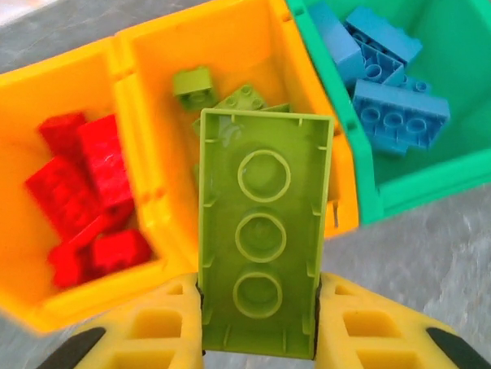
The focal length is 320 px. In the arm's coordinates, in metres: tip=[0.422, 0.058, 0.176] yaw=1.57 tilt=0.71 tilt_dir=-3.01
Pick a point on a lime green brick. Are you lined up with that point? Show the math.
Lime green brick: pixel (264, 233)
Where the gripper would land if lowered vertically: (264, 292)
Offset right in the image ≈ 0.002 m
Offset up in the image ≈ 0.016 m
Image right, in the arm's axes = (cos(yaw), sin(yaw)) = (cos(1.57), sin(1.57)) = (0.001, 1.000)
Image up, in the arm's axes = (-sin(yaw), cos(yaw)) = (-1.000, 0.001)
Move = offset right · image right + offset up · image up = 0.002 · (0.001, 1.000) + 0.016 · (-1.000, 0.001) = (-0.016, 0.002) m
Goal = tip + move = (0.422, 0.058) + (-0.016, 0.002) = (0.406, 0.060) m
Distance to move = √((-0.016)² + 0.002²) = 0.016 m
Lined up (within 0.02 m)? 0.016 < 0.02, so yes
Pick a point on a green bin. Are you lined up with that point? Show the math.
Green bin: pixel (488, 167)
Where the gripper would land if lowered vertically: (264, 292)
Offset right in the image ≈ 0.141 m
Offset up in the image ≈ 0.068 m
Image right, in the arm's axes = (cos(yaw), sin(yaw)) = (cos(1.57), sin(1.57)) = (0.001, 1.000)
Image up, in the arm's axes = (-sin(yaw), cos(yaw)) = (-1.000, 0.001)
Move = offset right · image right + offset up · image up = 0.141 · (0.001, 1.000) + 0.068 · (-1.000, 0.001) = (-0.068, 0.141) m
Goal = tip + move = (0.422, 0.058) + (-0.068, 0.141) = (0.354, 0.199) m
Distance to move = √((-0.068)² + 0.141²) = 0.157 m
Lined up (within 0.02 m)? 0.157 ≥ 0.02, so no
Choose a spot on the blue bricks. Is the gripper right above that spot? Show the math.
Blue bricks: pixel (398, 118)
Where the gripper would land if lowered vertically: (264, 292)
Offset right in the image ≈ 0.081 m
Offset up in the image ≈ 0.102 m
Image right, in the arm's axes = (cos(yaw), sin(yaw)) = (cos(1.57), sin(1.57)) = (0.001, 1.000)
Image up, in the arm's axes = (-sin(yaw), cos(yaw)) = (-1.000, 0.001)
Move = offset right · image right + offset up · image up = 0.081 · (0.001, 1.000) + 0.102 · (-1.000, 0.001) = (-0.102, 0.081) m
Goal = tip + move = (0.422, 0.058) + (-0.102, 0.081) = (0.320, 0.139) m
Distance to move = √((-0.102)² + 0.081²) = 0.130 m
Lined up (within 0.02 m)? 0.130 ≥ 0.02, so no
